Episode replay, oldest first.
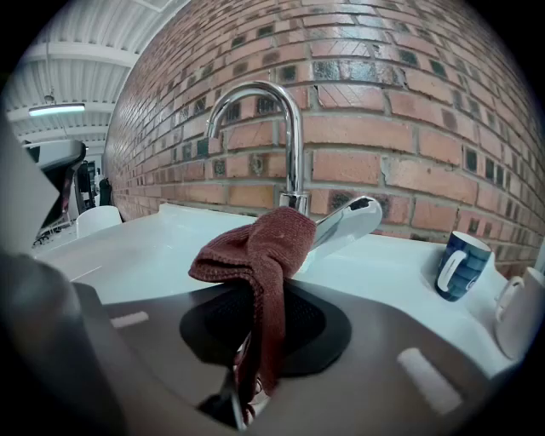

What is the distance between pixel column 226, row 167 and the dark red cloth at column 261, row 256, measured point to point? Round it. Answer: 25 centimetres.
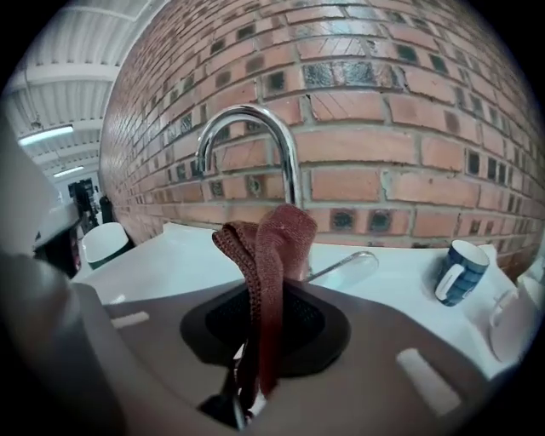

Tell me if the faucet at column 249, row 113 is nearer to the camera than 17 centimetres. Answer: Yes.
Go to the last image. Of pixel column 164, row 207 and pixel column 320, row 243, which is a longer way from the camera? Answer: Pixel column 164, row 207.
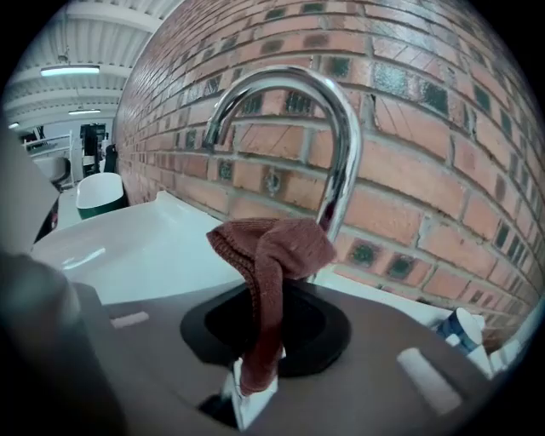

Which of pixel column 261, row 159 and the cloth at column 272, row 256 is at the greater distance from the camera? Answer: Pixel column 261, row 159.
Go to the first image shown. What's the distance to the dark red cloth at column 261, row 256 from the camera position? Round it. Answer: 10 centimetres.
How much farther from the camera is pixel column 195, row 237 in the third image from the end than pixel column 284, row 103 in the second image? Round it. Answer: 10 centimetres.
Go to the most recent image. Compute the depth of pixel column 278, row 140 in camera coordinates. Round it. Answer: 17 centimetres.
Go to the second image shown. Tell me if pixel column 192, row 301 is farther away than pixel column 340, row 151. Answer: No.
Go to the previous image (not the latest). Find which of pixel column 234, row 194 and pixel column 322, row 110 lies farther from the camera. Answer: Pixel column 234, row 194.
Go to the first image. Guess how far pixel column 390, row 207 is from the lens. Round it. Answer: 17 centimetres.
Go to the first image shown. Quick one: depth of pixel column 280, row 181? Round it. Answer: 24 centimetres.
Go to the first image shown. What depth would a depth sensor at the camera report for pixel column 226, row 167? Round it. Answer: 27 centimetres.
